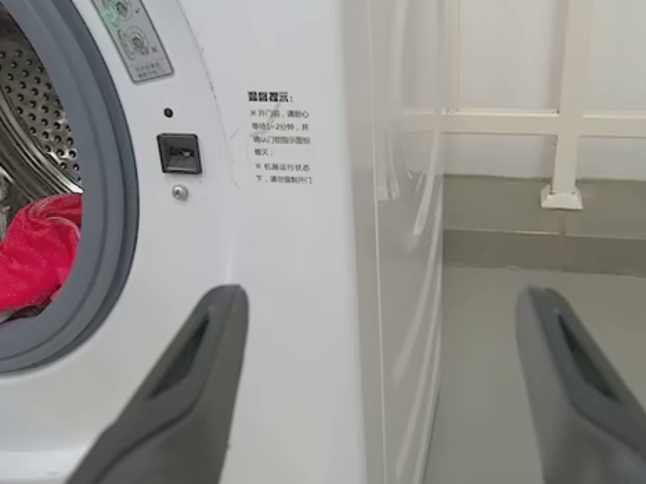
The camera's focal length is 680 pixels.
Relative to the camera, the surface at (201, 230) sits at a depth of 37.8 centimetres.
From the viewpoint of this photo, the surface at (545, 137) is 124.8 centimetres away.
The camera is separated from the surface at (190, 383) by 8.5 centimetres.
